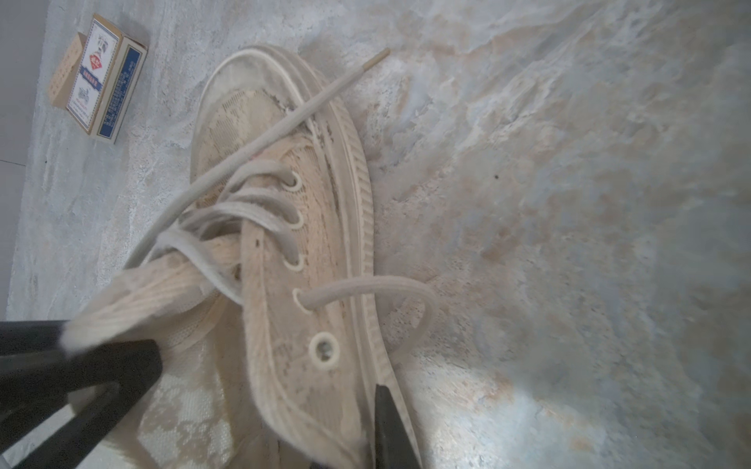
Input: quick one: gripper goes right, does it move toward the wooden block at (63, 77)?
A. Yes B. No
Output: B
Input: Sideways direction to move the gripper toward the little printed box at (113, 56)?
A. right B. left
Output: B
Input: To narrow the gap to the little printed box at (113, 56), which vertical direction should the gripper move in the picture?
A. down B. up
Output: B
